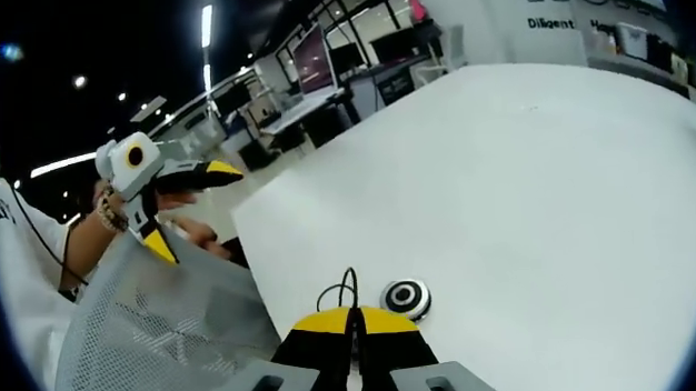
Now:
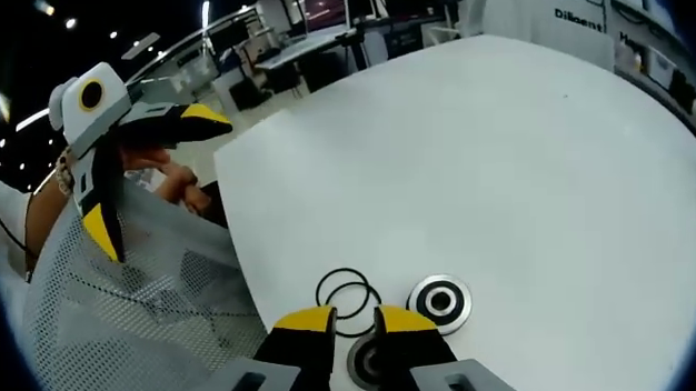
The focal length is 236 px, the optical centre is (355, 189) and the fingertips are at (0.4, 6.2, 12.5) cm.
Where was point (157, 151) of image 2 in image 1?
[187, 195]
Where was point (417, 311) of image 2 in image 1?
[388, 307]
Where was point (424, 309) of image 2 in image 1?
[390, 302]
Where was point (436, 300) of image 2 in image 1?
[399, 294]
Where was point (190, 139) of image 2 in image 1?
[214, 185]
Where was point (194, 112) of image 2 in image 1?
[215, 167]
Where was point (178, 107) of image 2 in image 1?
[202, 163]
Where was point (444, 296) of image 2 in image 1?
[406, 290]
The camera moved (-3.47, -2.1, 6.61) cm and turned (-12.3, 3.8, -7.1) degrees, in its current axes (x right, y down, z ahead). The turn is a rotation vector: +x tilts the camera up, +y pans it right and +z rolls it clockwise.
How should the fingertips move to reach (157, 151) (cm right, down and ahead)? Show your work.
Match in image 1: (187, 195)
Lens distortion: too large to triangulate
Estimated depth: about 17.1 cm
Right of the camera: about -19.7 cm
Down from the camera: about -3.7 cm
From the fingertips = (right, down, depth) - fingertips = (-19.7, -3.7, 17.1) - (0.4, 6.2, 12.5) = (-20.1, -9.9, 4.6) cm
Between the fingers? no
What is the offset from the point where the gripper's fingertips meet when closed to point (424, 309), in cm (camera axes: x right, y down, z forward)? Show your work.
Match in image 1: (390, 302)
Lens distortion: large, but it mostly cancels out here
Without the rotation = (390, 302) rotated by (12.3, -3.8, 7.1) degrees = (362, 247)
Shift in x = 362 - 424 = -62 px
Pixels from centre = 362 - 355 = 7 px
Depth = (focal length * move right - pixels from centre * move ahead) / shift = (236 * (-3.47) - 7 * 6.61) / (-62) = (-818.92 - 46.27) / (-62) = -865.19 / (-62) = 14.0 cm
Right of the camera: about 4.7 cm
Down from the camera: about 8.1 cm
From the fingertips = (right, down, depth) - fingertips = (4.7, 8.1, 14.0) - (0.4, 6.2, 12.5) = (4.3, 1.9, 1.5) cm
Between the fingers? no
